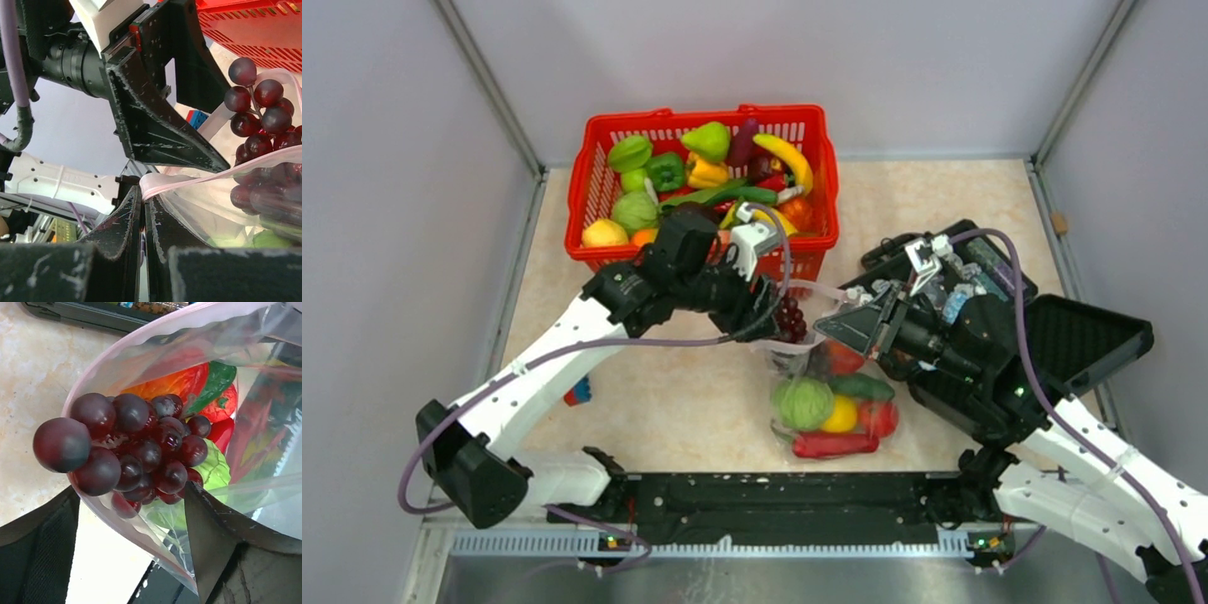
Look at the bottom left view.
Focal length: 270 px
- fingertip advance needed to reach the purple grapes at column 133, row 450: 0.4 inches
